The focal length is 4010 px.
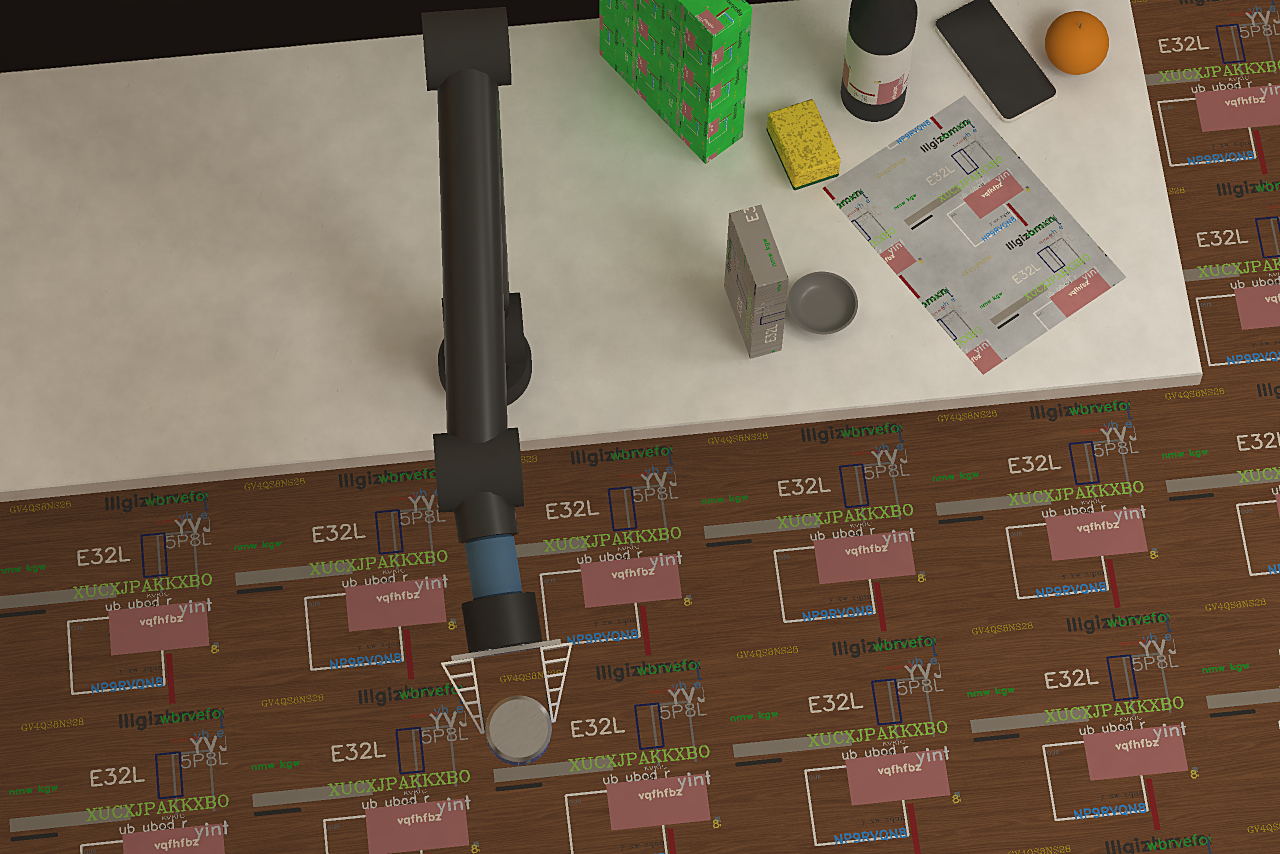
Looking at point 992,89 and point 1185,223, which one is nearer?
point 992,89

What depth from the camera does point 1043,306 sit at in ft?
14.950

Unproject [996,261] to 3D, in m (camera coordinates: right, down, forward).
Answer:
(0.408, -0.189, 4.581)

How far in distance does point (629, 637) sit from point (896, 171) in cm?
76.6

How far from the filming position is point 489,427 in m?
4.046

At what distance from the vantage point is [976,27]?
4.705 m

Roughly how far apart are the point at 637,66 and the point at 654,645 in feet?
2.671

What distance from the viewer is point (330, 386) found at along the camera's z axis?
14.768 ft

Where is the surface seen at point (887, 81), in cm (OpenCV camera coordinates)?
(28.3, -39.5, 457.6)

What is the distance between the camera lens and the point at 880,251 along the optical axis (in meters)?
4.584

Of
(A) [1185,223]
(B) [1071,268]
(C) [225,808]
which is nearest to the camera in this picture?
(B) [1071,268]

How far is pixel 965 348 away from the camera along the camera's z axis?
4.532 metres

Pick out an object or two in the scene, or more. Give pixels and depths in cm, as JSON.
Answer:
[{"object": "phone", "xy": [995, 60], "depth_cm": 468.6}, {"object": "box", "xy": [755, 281], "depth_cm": 436.7}]

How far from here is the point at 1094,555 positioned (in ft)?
16.756

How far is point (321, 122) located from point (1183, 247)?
1274 mm

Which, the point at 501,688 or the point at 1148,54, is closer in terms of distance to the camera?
the point at 501,688

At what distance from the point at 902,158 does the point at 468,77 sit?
74.2 cm

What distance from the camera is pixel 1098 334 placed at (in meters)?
4.542
